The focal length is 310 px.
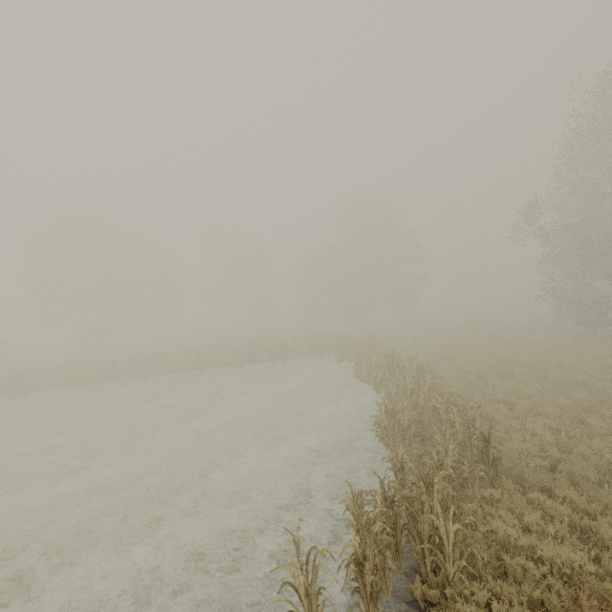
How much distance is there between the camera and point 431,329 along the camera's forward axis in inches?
1332

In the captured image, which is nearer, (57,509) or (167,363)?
(57,509)

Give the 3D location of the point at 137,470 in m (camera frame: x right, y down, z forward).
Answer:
(-6.31, 6.17, 11.45)

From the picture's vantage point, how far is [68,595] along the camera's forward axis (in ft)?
21.8

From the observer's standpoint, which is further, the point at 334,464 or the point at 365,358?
the point at 365,358

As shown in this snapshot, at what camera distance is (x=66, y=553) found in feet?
25.7

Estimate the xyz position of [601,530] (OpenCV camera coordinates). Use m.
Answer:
(5.95, 4.52, 6.17)

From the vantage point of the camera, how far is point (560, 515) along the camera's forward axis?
6.93 meters

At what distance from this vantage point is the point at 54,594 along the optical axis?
670 centimetres

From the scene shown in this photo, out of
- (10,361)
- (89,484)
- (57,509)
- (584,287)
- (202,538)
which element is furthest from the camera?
(10,361)

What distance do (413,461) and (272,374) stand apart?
1477cm

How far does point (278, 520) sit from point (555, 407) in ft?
35.6

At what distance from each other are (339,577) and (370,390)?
11498 mm

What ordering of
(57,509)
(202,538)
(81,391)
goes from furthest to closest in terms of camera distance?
1. (81,391)
2. (57,509)
3. (202,538)

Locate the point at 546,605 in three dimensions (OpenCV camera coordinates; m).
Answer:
(3.95, 4.92, 5.02)

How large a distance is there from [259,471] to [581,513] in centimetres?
880

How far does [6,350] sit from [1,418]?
22544 millimetres

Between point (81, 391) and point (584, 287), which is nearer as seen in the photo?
point (81, 391)

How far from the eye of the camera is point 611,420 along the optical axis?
10758 millimetres

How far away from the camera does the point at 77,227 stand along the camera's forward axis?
113 ft

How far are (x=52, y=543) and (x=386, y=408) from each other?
10182 millimetres

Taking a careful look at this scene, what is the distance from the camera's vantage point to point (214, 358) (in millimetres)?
24156

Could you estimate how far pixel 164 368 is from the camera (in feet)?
77.8
